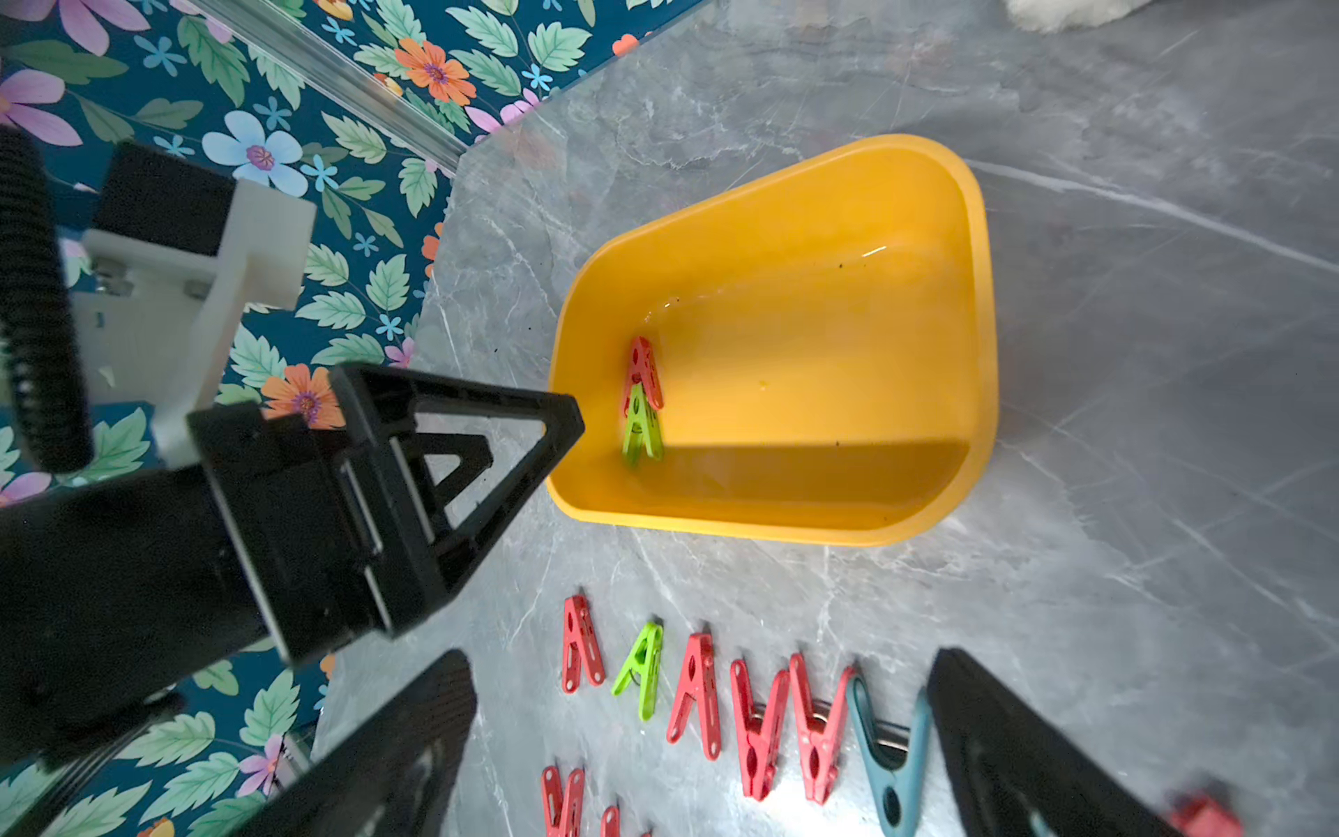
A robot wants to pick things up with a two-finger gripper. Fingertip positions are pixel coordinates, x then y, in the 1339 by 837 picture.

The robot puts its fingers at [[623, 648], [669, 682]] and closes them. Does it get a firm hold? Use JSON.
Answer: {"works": true}

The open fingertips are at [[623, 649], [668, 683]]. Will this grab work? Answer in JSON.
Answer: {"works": true}

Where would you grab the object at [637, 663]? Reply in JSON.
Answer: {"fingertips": [[622, 644], [672, 686]]}

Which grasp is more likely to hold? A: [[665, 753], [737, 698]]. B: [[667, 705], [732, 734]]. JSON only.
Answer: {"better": "B", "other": "blocked"}

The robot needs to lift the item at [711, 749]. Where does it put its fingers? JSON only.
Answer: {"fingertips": [[671, 684], [728, 697]]}

